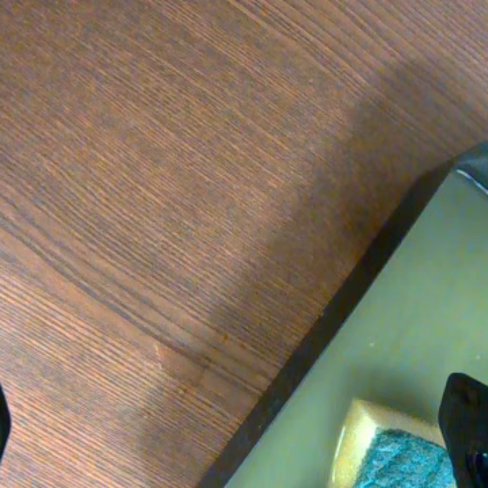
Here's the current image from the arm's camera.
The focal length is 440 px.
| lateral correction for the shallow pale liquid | right |
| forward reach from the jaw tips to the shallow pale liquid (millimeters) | 132 |
